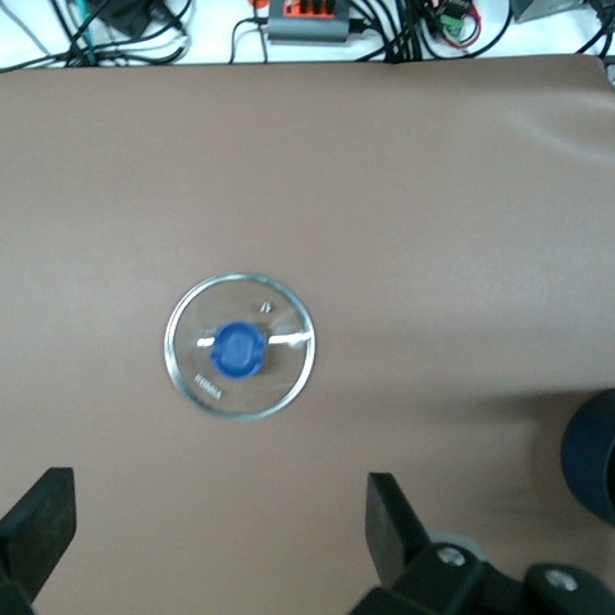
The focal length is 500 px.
[request] Give the straight-line distance between the blue knob and the tool tip. Use mm.
[reply] 363 mm from the fingertips.
